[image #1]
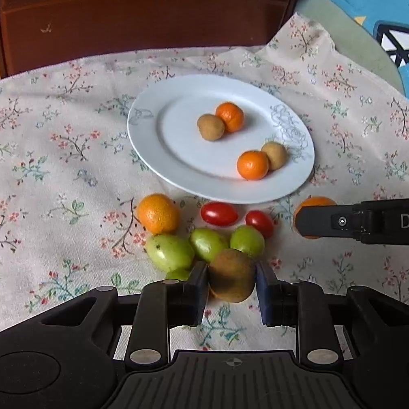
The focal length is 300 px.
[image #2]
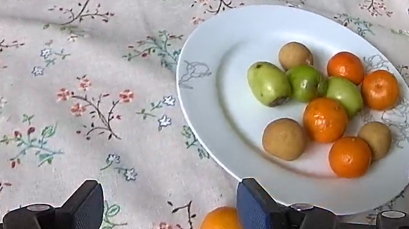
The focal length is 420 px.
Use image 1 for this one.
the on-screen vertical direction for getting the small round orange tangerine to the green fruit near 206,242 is down
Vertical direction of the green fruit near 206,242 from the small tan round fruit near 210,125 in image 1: down
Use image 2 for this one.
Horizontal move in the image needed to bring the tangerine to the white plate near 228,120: left.
